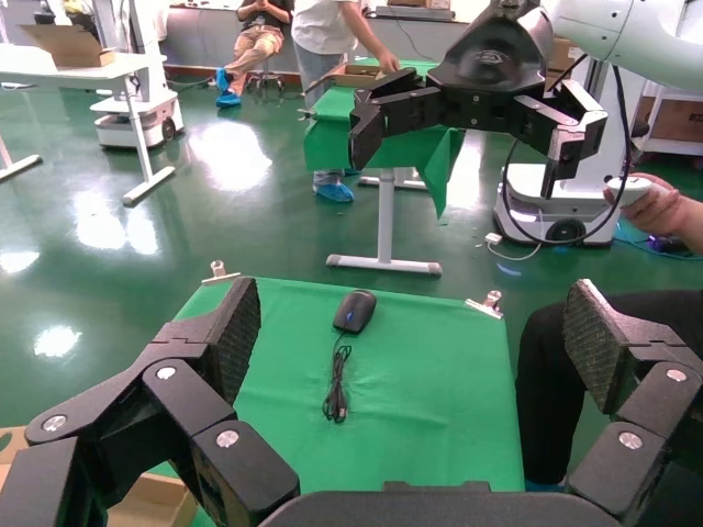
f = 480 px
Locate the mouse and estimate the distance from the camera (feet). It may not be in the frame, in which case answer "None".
(356, 312), 3.1 feet
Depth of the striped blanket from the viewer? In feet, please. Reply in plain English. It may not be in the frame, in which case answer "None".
None
